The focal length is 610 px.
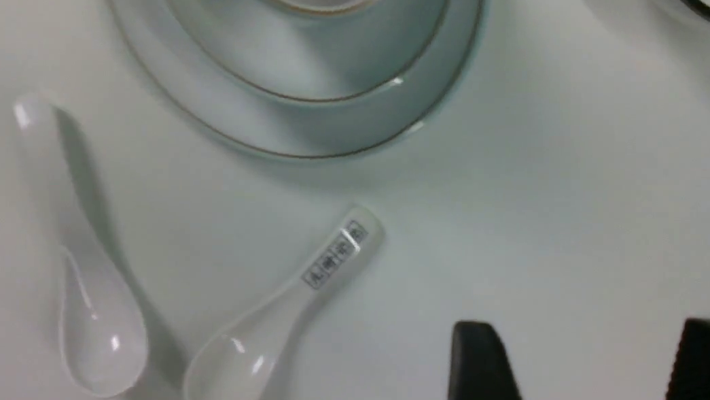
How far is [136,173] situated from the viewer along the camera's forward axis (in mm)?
307

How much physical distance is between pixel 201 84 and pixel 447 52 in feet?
0.40

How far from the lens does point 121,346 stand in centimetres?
30.4

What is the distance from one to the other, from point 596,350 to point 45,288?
0.29m

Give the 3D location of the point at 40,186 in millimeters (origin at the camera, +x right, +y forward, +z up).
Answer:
(-152, 302, 7)

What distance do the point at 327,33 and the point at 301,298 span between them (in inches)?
5.29

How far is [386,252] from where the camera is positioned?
0.33 meters

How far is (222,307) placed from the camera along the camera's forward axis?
1.044 ft

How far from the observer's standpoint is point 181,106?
0.30m

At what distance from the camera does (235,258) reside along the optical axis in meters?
0.32

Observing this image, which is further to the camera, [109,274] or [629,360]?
[629,360]

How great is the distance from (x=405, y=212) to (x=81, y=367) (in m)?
0.18

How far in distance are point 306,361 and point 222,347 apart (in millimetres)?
45

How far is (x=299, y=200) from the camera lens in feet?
1.04

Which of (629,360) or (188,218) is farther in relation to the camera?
(629,360)

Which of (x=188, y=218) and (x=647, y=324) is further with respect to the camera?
(x=647, y=324)

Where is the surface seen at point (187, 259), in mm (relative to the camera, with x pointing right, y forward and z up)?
(-85, 314, -30)

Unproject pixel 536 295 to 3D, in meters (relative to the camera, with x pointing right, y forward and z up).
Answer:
(0.101, 0.340, -0.053)

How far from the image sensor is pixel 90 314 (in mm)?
304

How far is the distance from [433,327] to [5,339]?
21.6 centimetres

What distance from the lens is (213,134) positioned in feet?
1.02
